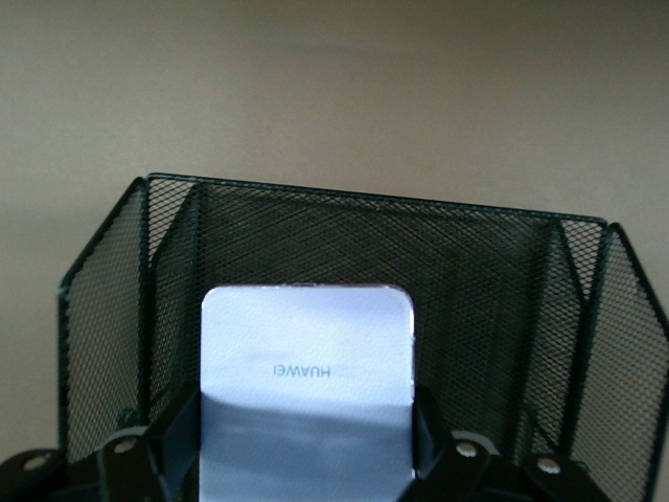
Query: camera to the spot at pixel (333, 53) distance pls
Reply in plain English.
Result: The spot at pixel (333, 53) sits about 26.6 cm away.
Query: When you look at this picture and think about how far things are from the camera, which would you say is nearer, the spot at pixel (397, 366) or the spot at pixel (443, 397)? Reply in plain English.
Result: It looks like the spot at pixel (397, 366) is nearer.
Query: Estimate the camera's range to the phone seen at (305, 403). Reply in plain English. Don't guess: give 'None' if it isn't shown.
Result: Roughly 13.7 cm from the viewpoint.
